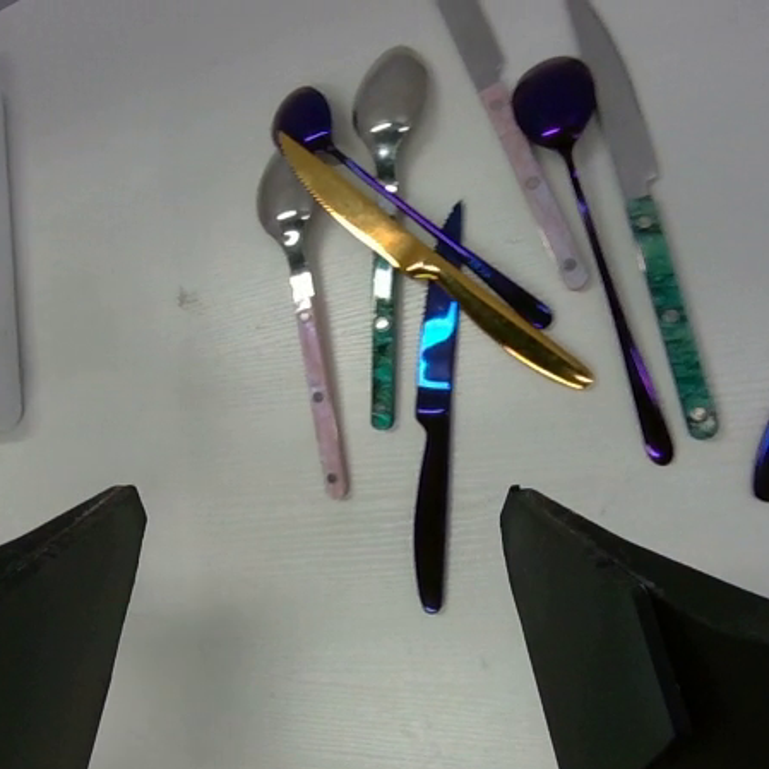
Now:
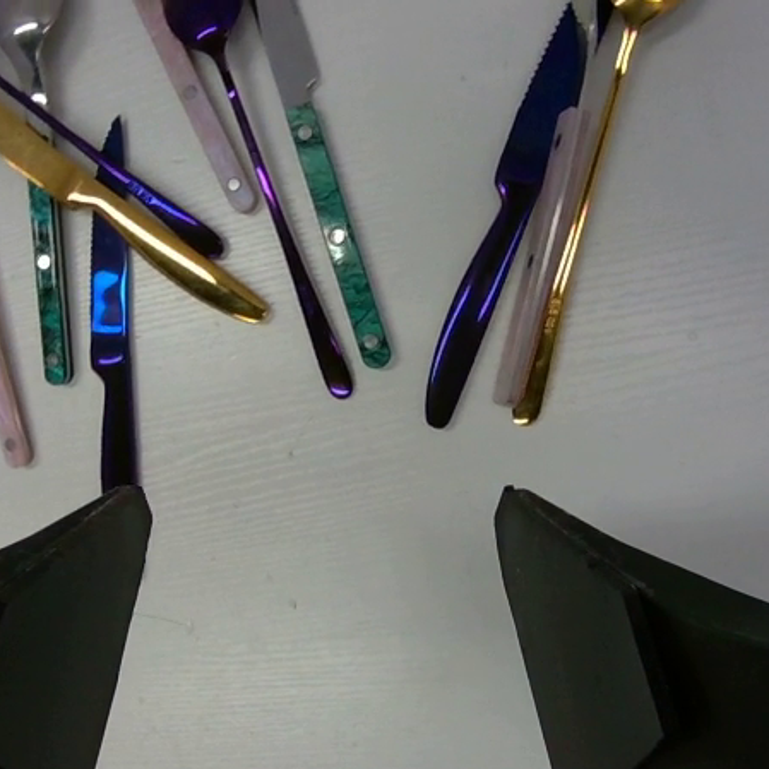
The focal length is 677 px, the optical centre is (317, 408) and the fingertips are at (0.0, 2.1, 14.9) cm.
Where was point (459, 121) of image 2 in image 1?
out of view
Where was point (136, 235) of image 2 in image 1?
[468, 303]
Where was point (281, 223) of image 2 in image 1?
[613, 300]
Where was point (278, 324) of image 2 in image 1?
[601, 391]
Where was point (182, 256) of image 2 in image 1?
[510, 323]
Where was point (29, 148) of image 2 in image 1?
[379, 225]
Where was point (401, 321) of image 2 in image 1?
[731, 397]
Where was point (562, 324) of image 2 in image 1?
out of view
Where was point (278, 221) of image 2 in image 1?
[610, 299]
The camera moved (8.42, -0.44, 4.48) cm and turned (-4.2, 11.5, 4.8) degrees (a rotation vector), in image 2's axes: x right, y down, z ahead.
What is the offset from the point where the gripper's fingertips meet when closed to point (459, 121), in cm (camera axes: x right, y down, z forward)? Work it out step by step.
Match in image 1: out of view, so can't triangulate
Estimated depth ≈ 27.2 cm
Right of the camera = (x - centre x) × depth / focal length = (459 - 317) × 27.2 / 677 = 5.7 cm
Down from the camera = (y - centre y) × depth / focal length = (121 - 408) × 27.2 / 677 = -11.5 cm
From the fingertips = (right, down, depth) - fingertips = (5.7, -11.5, 27.2) - (0.0, 2.1, 14.9) = (5.7, -13.6, 12.3) cm
Between the fingers? no
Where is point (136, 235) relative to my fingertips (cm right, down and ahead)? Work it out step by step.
Match in image 1: (468, 303)
Lens distortion: small
With the camera's turn undone = (468, 303) rotated by (4.2, -11.5, -4.8) degrees = (320, 248)
Shift in x = 320 - 136 = 184 px
Pixels from centre = 320 - 317 = 3 px
Depth = (focal length × move right - pixels from centre × move ahead) / shift = (677 × 8.42 - 3 × 4.48) / 184 = (5700.34 - 13.44) / 184 = 5686.9 / 184 = 30.9 cm
Right of the camera = (x - centre x) × depth / focal length = (136 - 317) × 30.9 / 677 = -8.3 cm
Down from the camera = (y - centre y) × depth / focal length = (235 - 408) × 30.9 / 677 = -7.9 cm
From the fingertips = (right, down, depth) - fingertips = (-8.3, -7.9, 30.9) - (0.0, 2.1, 14.9) = (-8.3, -10.0, 16.0) cm
Between the fingers? no
